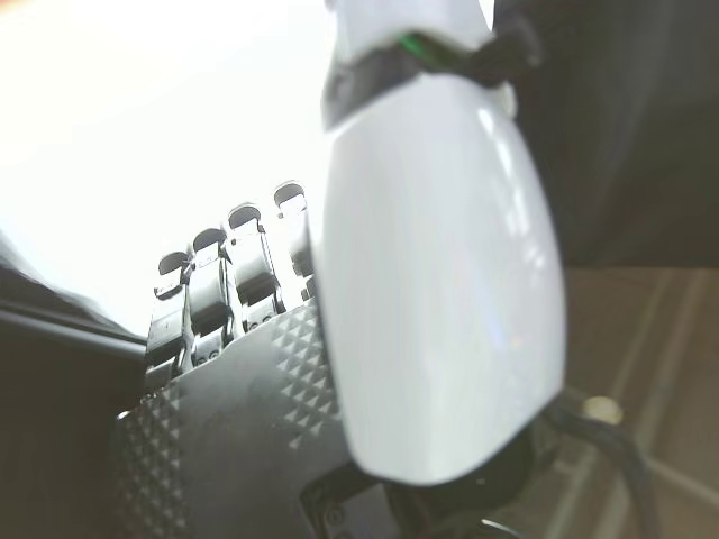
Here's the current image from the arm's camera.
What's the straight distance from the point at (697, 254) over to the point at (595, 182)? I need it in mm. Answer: 402 millimetres
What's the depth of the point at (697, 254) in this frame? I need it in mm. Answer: 968 millimetres
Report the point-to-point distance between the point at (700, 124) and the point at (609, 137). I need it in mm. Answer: 160 millimetres
